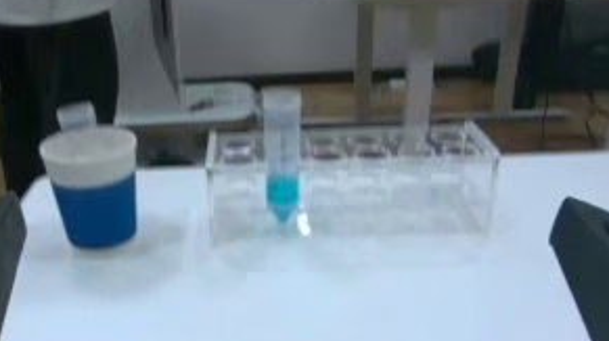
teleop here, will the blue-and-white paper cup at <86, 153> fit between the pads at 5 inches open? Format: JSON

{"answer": true}

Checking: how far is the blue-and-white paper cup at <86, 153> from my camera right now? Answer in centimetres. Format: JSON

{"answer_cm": 56.4}

